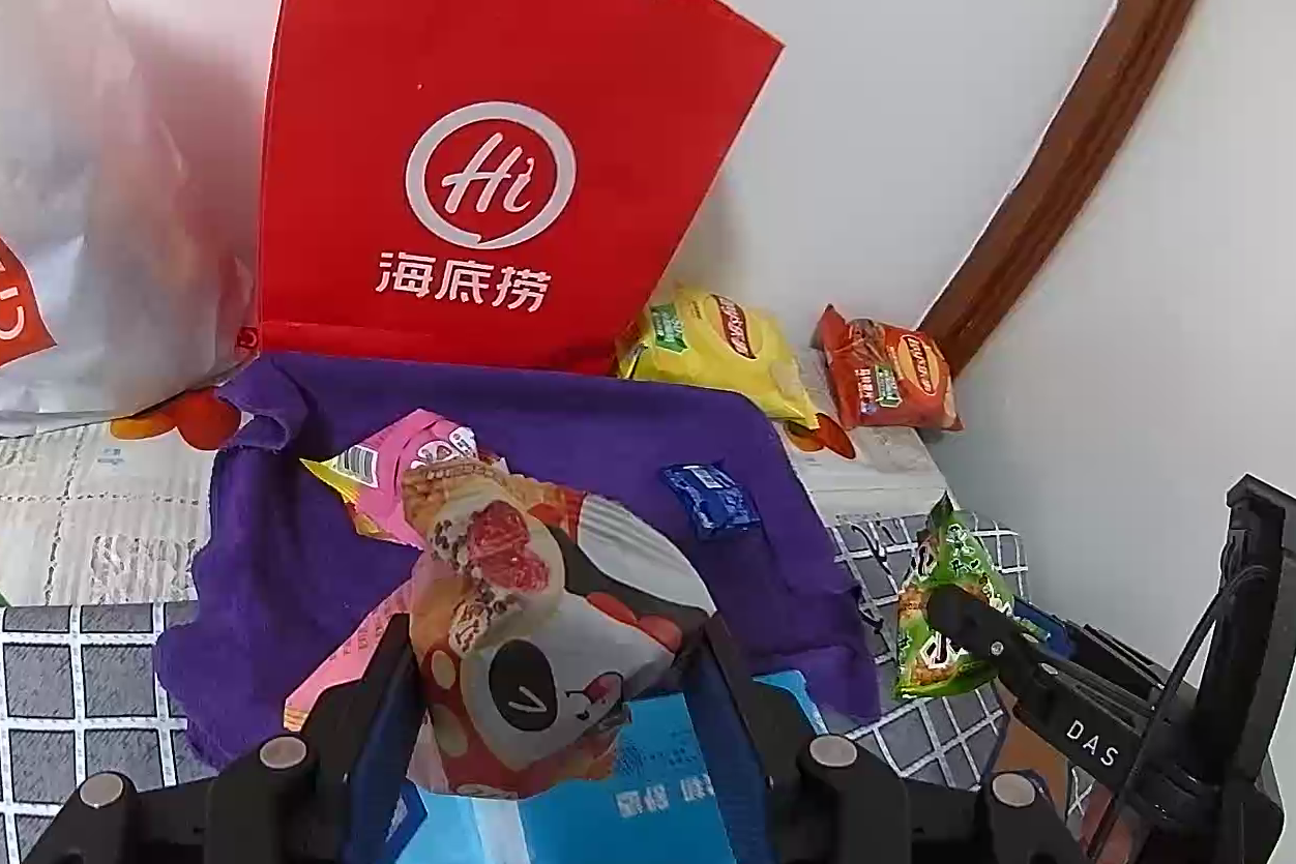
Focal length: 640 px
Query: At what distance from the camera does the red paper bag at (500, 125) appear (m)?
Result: 0.265 metres.
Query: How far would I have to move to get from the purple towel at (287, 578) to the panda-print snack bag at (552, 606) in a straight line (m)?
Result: 0.218 metres.
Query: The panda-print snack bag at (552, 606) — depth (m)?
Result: 0.093 metres.
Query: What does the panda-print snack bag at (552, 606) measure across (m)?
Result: 0.050 metres.
